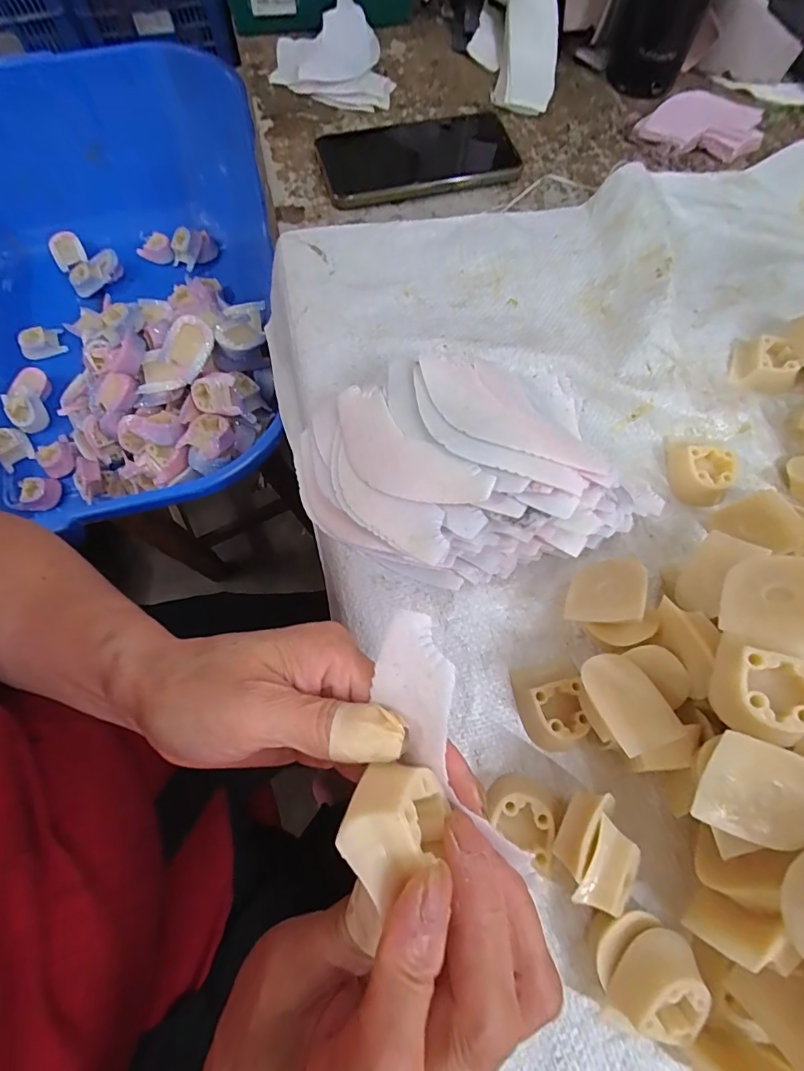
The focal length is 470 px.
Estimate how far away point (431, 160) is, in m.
0.382
